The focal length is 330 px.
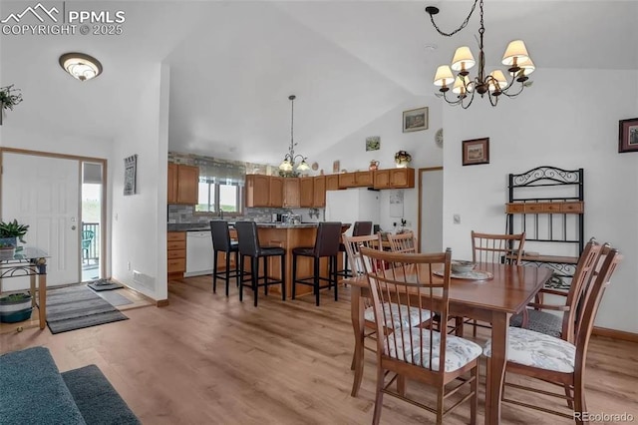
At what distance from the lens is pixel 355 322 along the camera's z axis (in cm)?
205

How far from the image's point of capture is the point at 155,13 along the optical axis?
322cm

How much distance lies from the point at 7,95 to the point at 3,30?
0.59m

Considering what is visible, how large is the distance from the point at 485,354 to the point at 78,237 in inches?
226

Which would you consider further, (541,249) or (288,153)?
(288,153)

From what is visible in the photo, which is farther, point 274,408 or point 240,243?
point 240,243

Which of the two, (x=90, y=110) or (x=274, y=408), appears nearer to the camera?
(x=274, y=408)

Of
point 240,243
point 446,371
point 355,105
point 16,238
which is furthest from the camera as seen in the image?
point 355,105

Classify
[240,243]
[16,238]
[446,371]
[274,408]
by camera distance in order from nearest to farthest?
[446,371]
[274,408]
[16,238]
[240,243]

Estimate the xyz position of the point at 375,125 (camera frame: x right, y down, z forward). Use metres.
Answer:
(1.12, -1.74, 6.50)

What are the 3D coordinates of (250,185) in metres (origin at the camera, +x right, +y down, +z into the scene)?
(-1.51, -0.61, 7.22)

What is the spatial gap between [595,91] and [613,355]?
243 centimetres

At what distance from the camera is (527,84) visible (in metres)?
3.50

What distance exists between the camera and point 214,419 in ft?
5.90

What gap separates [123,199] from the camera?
4.98 m

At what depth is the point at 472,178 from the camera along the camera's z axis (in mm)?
3938

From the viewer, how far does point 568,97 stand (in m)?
3.31

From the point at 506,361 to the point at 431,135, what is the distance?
474 centimetres

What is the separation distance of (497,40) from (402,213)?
11.2ft

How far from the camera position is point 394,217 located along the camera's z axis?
20.2ft

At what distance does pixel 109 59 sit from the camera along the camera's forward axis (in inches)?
144

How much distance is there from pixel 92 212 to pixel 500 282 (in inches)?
233

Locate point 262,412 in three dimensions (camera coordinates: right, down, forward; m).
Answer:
(-0.32, 1.14, 1.87)
